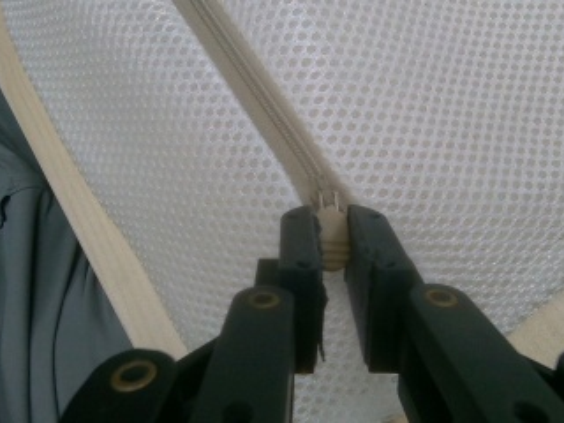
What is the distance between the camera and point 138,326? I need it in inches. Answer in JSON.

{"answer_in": 6.3}

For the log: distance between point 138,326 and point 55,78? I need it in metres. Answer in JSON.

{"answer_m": 0.111}

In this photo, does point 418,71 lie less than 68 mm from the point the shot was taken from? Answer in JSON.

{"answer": false}

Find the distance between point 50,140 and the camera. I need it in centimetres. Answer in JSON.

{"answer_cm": 18.6}

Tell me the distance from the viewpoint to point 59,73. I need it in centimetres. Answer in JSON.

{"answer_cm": 16.4}

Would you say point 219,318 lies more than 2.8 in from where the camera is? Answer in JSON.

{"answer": true}

